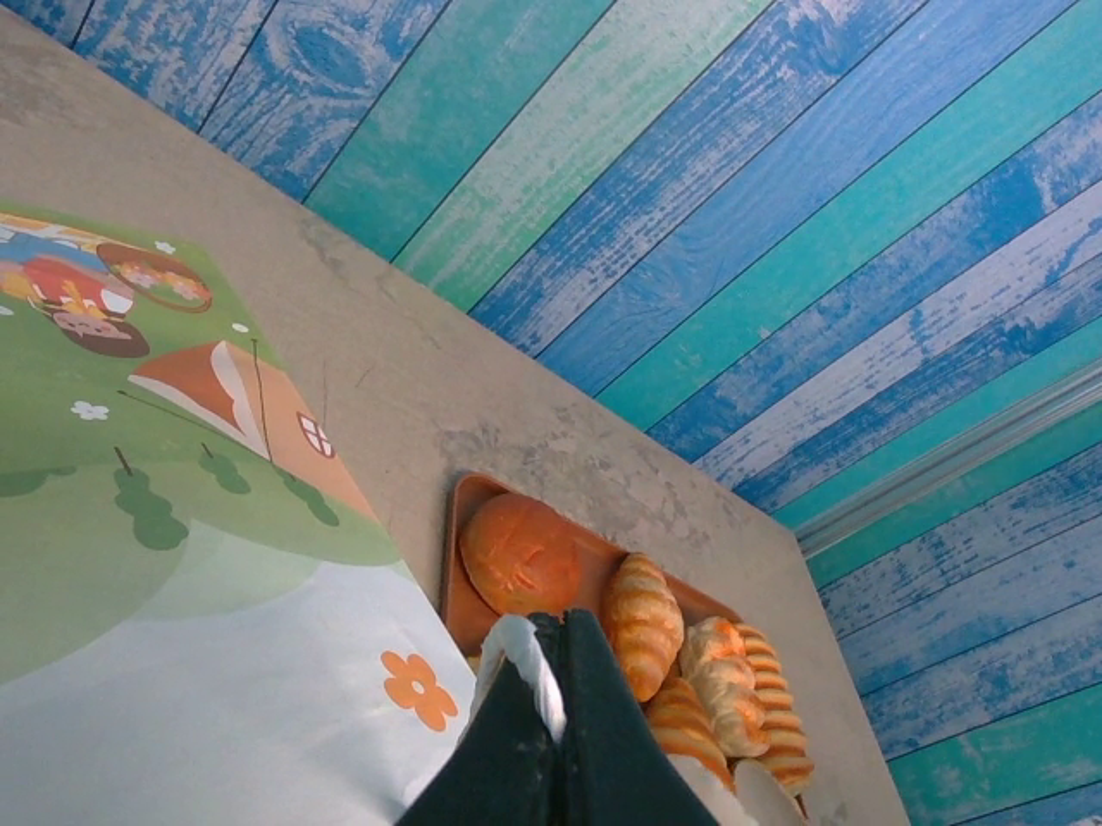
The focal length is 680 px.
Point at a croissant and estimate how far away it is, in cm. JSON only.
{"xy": [641, 615], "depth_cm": 51.2}
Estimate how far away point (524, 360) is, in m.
0.703
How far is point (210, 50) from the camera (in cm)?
50.9
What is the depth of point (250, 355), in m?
0.261
